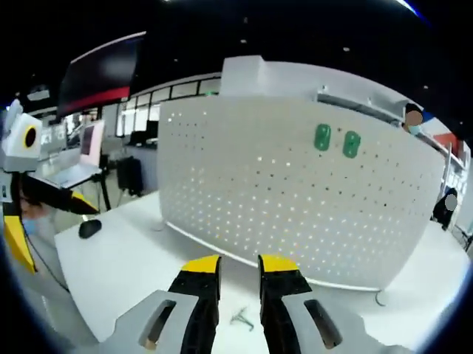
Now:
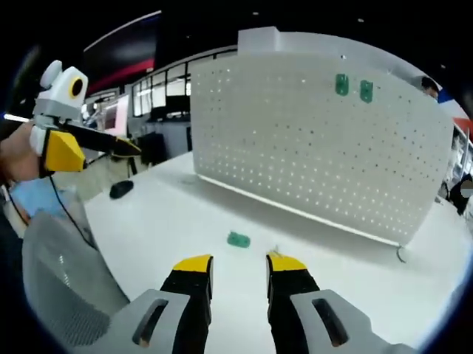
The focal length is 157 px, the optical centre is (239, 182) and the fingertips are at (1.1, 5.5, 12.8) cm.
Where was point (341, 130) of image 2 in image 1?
[318, 188]
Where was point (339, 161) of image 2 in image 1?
[317, 211]
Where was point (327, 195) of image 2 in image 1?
[302, 245]
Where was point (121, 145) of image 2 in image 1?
[76, 202]
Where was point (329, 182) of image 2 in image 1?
[305, 232]
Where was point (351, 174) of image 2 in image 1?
[330, 223]
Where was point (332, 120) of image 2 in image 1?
[309, 174]
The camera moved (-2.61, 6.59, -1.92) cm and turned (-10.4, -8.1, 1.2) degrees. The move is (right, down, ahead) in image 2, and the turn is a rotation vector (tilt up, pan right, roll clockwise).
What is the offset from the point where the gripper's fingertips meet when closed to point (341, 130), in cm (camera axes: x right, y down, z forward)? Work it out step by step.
Same point in image 1: (318, 188)
Lens distortion: too large to triangulate
Estimated depth ≈ 24.3 cm
Right of the camera ≈ 19.7 cm
Down from the camera ≈ -9.9 cm
From the fingertips = (right, down, depth) - fingertips = (19.7, -9.9, 24.3) - (1.1, 5.5, 12.8) = (18.6, -15.4, 11.5) cm
Between the fingers? no
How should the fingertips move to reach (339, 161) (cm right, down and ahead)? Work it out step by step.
Same point in image 1: (317, 211)
Lens distortion: too large to triangulate
Estimated depth ≈ 26.9 cm
Right of the camera ≈ 20.3 cm
Down from the camera ≈ -4.3 cm
From the fingertips = (right, down, depth) - fingertips = (20.3, -4.3, 26.9) - (1.1, 5.5, 12.8) = (19.2, -9.8, 14.1) cm
Between the fingers? no
